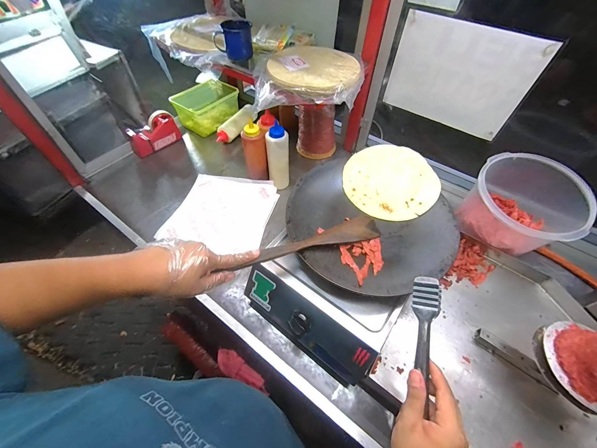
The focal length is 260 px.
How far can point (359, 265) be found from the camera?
0.469 metres

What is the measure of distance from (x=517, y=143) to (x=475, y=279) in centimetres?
54.2

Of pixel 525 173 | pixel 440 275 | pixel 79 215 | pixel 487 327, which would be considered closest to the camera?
pixel 440 275

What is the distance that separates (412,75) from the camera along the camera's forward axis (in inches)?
25.81

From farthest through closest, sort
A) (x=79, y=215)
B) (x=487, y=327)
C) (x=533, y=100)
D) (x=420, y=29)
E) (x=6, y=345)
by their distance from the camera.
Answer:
1. (x=79, y=215)
2. (x=533, y=100)
3. (x=420, y=29)
4. (x=487, y=327)
5. (x=6, y=345)

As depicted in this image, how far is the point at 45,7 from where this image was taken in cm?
136.5

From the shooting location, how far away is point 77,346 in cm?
149.5

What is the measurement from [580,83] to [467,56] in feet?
3.266

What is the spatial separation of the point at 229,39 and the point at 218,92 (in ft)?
1.424

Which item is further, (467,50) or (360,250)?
(467,50)

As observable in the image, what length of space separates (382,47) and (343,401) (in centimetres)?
81.5

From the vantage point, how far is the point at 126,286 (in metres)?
0.329

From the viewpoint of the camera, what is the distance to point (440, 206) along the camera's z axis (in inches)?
21.25

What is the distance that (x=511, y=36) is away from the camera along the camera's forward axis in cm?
50.4

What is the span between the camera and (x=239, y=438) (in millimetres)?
310

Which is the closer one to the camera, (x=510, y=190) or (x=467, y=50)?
(x=467, y=50)

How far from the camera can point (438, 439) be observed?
28.7 cm

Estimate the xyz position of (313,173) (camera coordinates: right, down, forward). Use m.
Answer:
(0.034, -0.117, 0.602)

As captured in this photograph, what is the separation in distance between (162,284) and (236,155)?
662 mm

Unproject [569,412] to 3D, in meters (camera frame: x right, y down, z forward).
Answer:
(0.452, 0.315, 0.432)

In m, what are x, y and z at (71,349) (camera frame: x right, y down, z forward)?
(-1.298, 0.716, 1.474)

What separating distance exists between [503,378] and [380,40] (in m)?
0.793

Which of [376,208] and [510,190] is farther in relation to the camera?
[510,190]
